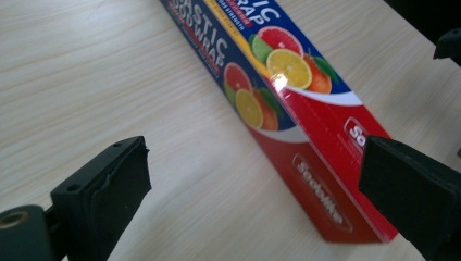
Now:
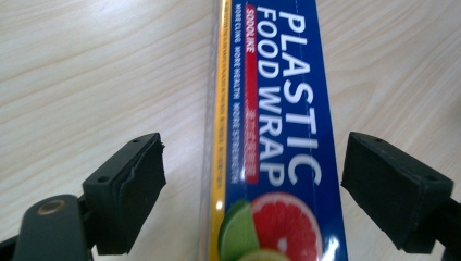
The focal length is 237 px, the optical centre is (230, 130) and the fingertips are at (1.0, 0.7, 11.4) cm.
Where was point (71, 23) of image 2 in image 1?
[61, 28]
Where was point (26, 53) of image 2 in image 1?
[21, 50]
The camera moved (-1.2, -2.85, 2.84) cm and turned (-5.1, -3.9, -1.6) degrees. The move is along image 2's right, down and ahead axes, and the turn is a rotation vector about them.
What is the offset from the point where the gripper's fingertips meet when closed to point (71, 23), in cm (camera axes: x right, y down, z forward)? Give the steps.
Match in image 1: (61, 28)
Lens distortion: small
With the camera's turn undone = (61, 28) rotated by (5.1, 3.9, 1.6) degrees = (81, 3)
Shift in y = 3 - 23 = -20 px
Pixels from centre = 3 - 130 = -127 px
Depth = (focal length × move down - pixels from centre × move ahead) / shift = (237 × (-2.85) - (-127) × 2.84) / (-20) = (-675.45 - (-360.68)) / (-20) = -314.77 / (-20) = 15.7 cm
Right of the camera ≈ -10.7 cm
Down from the camera ≈ -7.2 cm
Offset = (right, down, depth) - fingertips = (-10.7, -7.2, 15.7) - (1.0, 0.7, 11.4) = (-11.7, -7.9, 4.3) cm
Would closing now pinch that exact spot? no
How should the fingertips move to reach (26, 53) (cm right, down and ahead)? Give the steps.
Match in image 1: (21, 50)
Lens distortion: small
With the camera's turn undone = (21, 50) rotated by (5.1, 3.9, 1.6) degrees = (44, 25)
Shift in y = 25 - 53 = -28 px
Pixels from centre = 25 - 130 = -105 px
Depth = (focal length × move down - pixels from centre × move ahead) / shift = (237 × (-2.85) - (-105) × 2.84) / (-28) = (-675.45 - (-298.2)) / (-28) = -377.25 / (-28) = 13.5 cm
Right of the camera ≈ -11.8 cm
Down from the camera ≈ -4.4 cm
Offset = (right, down, depth) - fingertips = (-11.8, -4.4, 13.5) - (1.0, 0.7, 11.4) = (-12.8, -5.1, 2.1) cm
Would closing now pinch that exact spot? no
